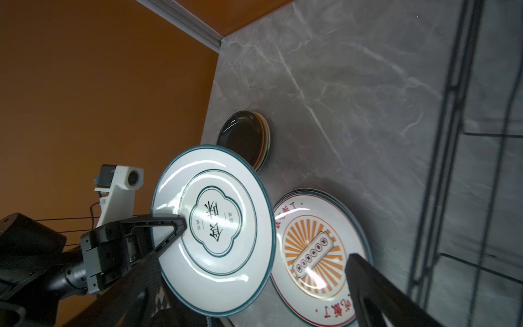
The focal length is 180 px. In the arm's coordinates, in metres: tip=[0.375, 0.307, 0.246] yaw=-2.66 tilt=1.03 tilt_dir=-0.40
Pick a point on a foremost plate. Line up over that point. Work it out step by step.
Foremost plate: at (216, 263)
Where the gripper would land: (376, 228)
Gap right in the image: about -0.131 m
Gap up in the image: about -0.034 m
Image right, in the arm's axes = (cos(yaw), sin(yaw)) = (cos(-2.66), sin(-2.66)) = (-0.886, -0.463)
Image up, in the arm's axes = (-sin(yaw), cos(yaw)) = (0.463, -0.886)
Move = gap right * image right + gap up * image up = -0.131 * (-0.886, -0.463) + (-0.034) * (0.463, -0.886) = (0.100, 0.091) m
Goal = tip + move = (0.375, 0.307) + (0.100, 0.091) = (0.475, 0.398) m
Length of the move = sqrt(0.100^2 + 0.091^2) = 0.135 m
Lined up already (within 0.02 m)? 0.135 >= 0.02, so no
